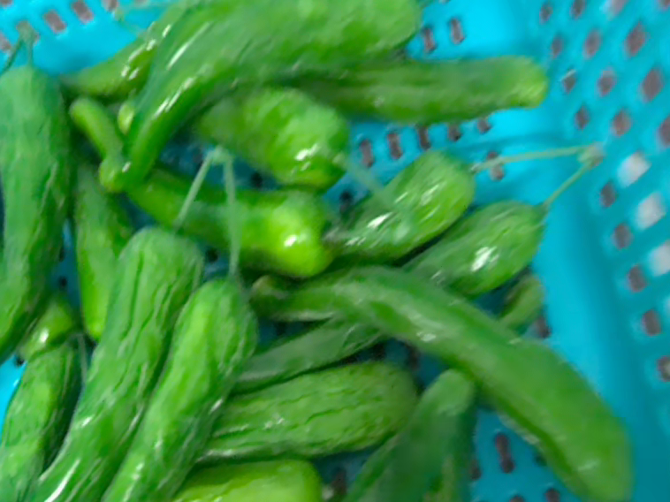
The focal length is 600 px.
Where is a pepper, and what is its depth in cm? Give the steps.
Pixel: (530, 382)
Endpoints: (318, 279), (631, 462)
Size in the image = √((631 − 318)² + (462 − 279)²) = 363 px
Real size ≈ 8.7 cm
Distance = focal length × real size ÷ size in the image = 600 × 8.7 ÷ 363 = 14.4 cm
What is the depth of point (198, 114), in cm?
18.1
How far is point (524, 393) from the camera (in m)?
0.14
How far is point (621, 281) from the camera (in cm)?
15.5
